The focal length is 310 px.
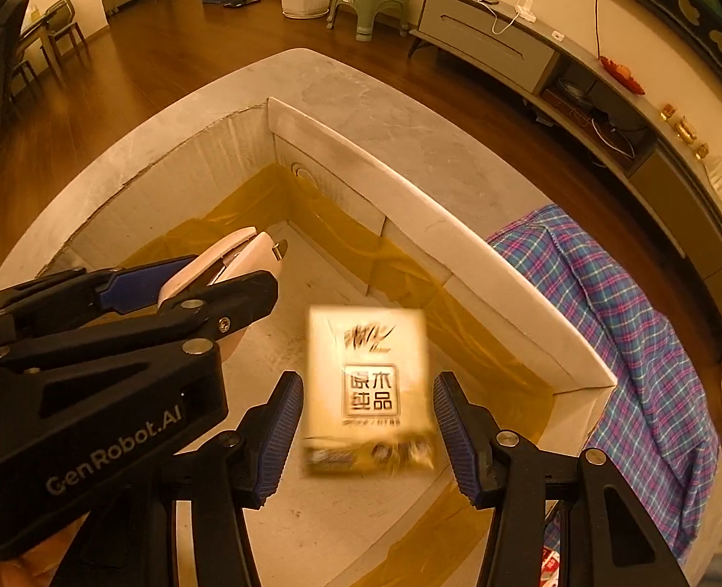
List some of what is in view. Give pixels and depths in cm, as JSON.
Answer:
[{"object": "blurred tissue pack", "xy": [368, 389], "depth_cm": 10.2}]

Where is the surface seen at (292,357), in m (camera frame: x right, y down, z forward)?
(-0.047, 0.043, 0.206)

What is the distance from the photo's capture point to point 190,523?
151 mm

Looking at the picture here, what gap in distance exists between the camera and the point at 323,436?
0.092 metres

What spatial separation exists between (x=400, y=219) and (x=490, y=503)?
11.1 cm

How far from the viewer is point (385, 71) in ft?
3.735

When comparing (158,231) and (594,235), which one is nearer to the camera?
(158,231)

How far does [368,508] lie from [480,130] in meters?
1.239

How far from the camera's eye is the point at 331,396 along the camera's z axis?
0.331ft

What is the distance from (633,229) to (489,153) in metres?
1.194

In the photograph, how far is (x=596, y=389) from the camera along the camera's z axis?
104 mm

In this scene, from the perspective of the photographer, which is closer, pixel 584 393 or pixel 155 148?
pixel 584 393

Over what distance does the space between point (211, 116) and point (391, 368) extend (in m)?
0.360

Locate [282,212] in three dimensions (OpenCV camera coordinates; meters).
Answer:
(-0.058, -0.060, 0.221)

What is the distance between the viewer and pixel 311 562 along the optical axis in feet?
0.496

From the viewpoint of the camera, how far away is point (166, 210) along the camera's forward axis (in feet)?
0.452

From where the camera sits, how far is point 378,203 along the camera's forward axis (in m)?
0.135

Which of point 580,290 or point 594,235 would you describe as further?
point 594,235
